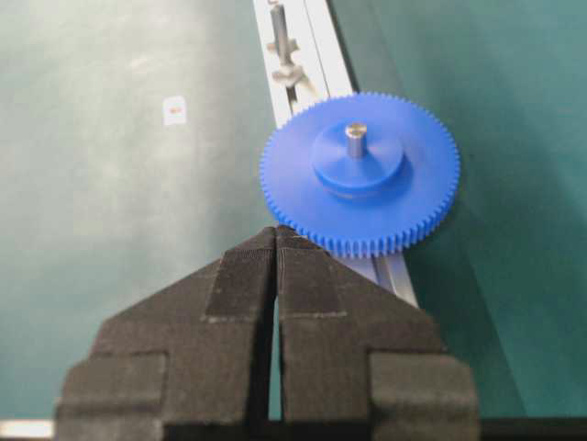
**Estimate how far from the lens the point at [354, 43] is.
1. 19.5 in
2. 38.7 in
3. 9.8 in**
1

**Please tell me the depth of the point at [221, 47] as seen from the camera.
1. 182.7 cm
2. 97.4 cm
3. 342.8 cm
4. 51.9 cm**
4

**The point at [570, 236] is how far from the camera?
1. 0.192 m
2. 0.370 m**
2

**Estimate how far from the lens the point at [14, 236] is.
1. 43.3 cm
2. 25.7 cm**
1

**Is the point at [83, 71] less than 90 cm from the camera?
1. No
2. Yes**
2

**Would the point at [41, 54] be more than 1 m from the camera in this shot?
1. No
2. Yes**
1

